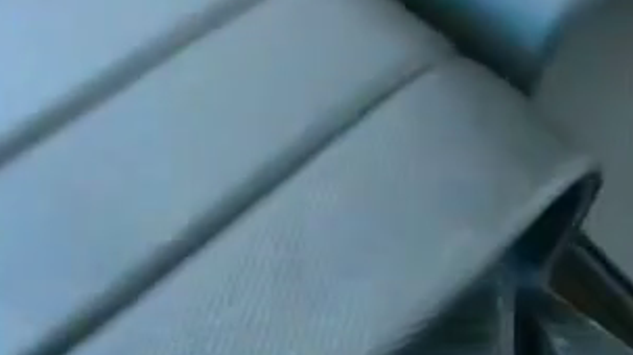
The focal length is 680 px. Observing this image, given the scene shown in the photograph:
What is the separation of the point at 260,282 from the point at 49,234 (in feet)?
0.09

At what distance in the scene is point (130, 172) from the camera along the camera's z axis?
98 mm

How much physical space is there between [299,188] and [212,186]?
0.039 feet

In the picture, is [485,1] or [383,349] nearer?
[383,349]

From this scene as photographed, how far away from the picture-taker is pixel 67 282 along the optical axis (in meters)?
0.09

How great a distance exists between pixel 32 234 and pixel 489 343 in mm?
60

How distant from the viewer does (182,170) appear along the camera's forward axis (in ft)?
0.32

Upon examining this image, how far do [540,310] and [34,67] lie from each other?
81 millimetres

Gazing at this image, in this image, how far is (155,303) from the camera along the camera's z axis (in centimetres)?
8.8

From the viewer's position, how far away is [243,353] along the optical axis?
83 millimetres

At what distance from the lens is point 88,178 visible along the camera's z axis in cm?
9.8

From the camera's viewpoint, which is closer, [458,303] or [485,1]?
[458,303]

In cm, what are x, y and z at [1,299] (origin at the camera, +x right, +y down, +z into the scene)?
(-3.8, 1.5, 9.0)

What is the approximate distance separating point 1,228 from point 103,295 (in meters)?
0.02

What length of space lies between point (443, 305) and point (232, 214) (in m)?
0.03

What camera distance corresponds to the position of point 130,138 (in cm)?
10.1

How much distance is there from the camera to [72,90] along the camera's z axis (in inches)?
4.15

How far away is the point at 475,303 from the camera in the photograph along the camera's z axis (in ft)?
0.30

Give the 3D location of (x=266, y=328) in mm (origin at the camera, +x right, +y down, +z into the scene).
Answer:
(-6, 18, 84)

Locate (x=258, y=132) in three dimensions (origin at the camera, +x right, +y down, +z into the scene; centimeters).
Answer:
(-0.8, -0.6, 10.1)
